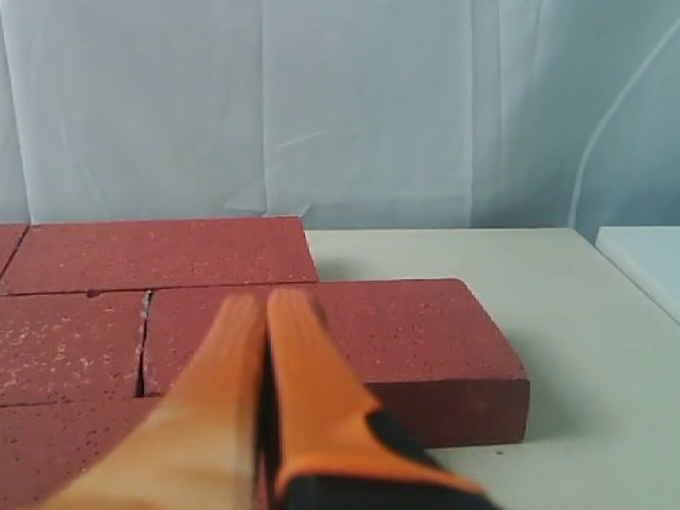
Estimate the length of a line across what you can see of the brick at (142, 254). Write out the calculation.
Real size ≈ 23.4 cm
Edges: (13, 259), (307, 249)
Apparent size = √((307 − 13)² + (259 − 249)²) = 294 px
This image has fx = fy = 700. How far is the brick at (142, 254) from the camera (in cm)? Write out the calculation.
Distance from the camera = focal length × real size ÷ apparent size = 700 × 23.4 ÷ 294 = 55.7 cm
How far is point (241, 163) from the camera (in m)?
0.736
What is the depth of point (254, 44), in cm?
69.3
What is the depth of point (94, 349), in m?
0.446
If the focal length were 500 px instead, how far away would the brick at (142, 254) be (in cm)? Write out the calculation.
Distance from the camera = focal length × real size ÷ apparent size = 500 × 23.4 ÷ 294 = 39.8 cm
